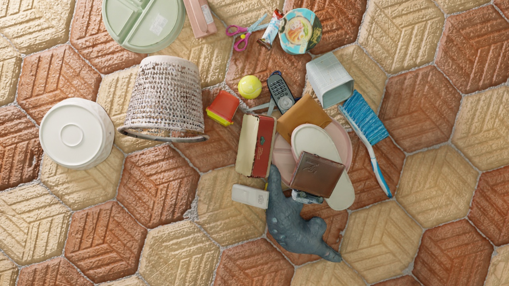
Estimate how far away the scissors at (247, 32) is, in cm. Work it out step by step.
Opposite edges: (225, 29), (267, 15)
Actual size parallel to the image plane ≈ 12.0 cm
Size in the image = √((267 - 225)² + (29 - 15)²) = 44 px
Focal length ≈ 360 px
Depth = focal length · actual size / size in the image = 360 · 12.0 / 44 = 98.2 cm
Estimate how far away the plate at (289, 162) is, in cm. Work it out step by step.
Opposite edges: (272, 162), (351, 141)
Actual size parallel to the image plane ≈ 23.1 cm
Size in the image = √((351 - 272)² + (162 - 141)²) = 82 px
Depth = focal length · actual size / size in the image = 360 · 23.1 / 82 = 101.4 cm
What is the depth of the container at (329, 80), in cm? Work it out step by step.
Opposite edges: (318, 56), (342, 101)
Actual size parallel to the image plane ≈ 13.5 cm
Size in the image = √((342 - 318)² + (101 - 56)²) = 51 px
Depth = focal length · actual size / size in the image = 360 · 13.5 / 51 = 95.3 cm
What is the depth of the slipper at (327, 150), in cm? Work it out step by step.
Opposite edges: (297, 126), (352, 203)
Actual size parallel to the image plane ≈ 25.7 cm
Size in the image = √((352 - 297)² + (203 - 126)²) = 95 px
Depth = focal length · actual size / size in the image = 360 · 25.7 / 95 = 97.4 cm
